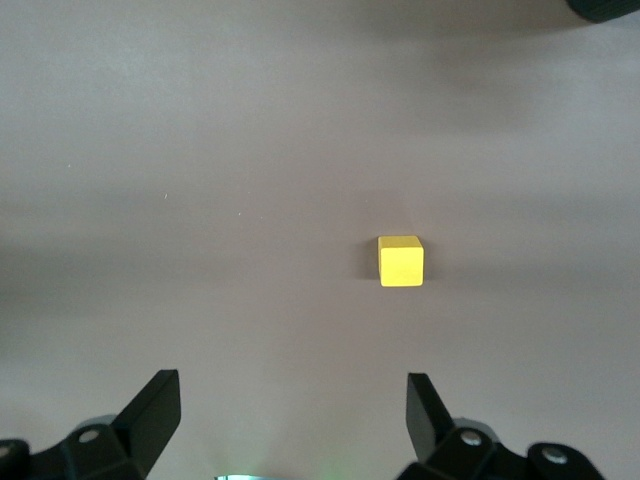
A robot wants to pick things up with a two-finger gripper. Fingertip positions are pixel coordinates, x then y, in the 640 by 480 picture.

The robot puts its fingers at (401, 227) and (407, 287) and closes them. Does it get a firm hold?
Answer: Yes

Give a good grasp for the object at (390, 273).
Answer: [[371, 258], [426, 257]]

